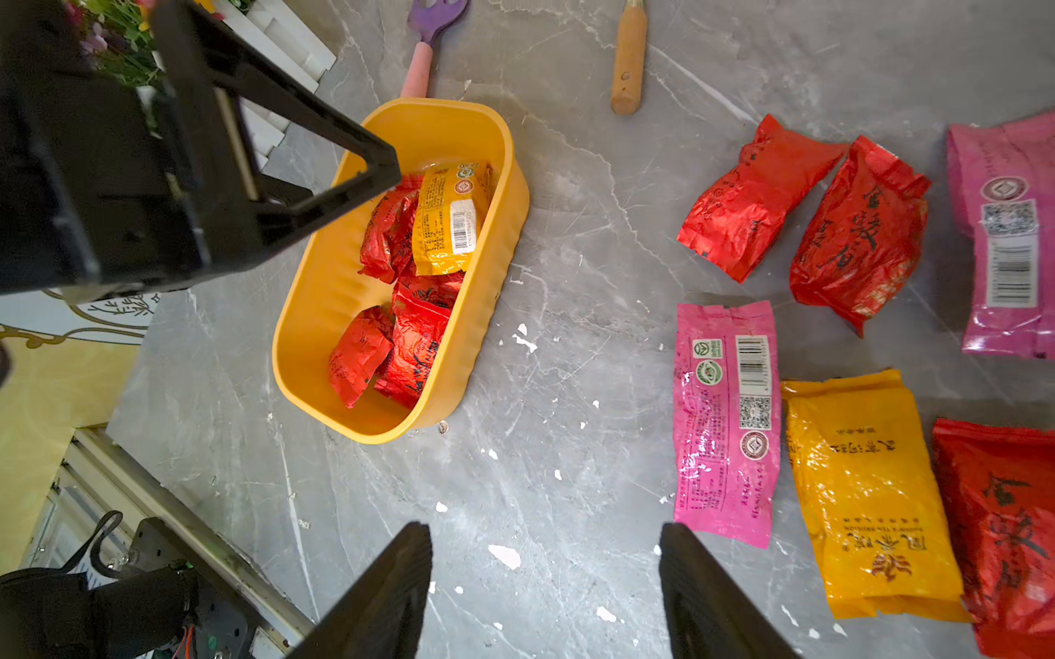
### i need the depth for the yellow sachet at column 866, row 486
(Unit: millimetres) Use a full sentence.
The yellow sachet at column 866, row 486 is at a depth of 184 millimetres.

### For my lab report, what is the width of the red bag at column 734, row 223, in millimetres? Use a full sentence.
Side to side, the width of the red bag at column 734, row 223 is about 41 millimetres.

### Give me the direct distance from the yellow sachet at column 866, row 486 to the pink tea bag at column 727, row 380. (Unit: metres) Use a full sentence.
The actual distance between the yellow sachet at column 866, row 486 and the pink tea bag at column 727, row 380 is close to 0.08 metres.

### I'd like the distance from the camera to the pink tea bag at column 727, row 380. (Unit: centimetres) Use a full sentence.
The estimated depth of the pink tea bag at column 727, row 380 from the camera is 21 centimetres.

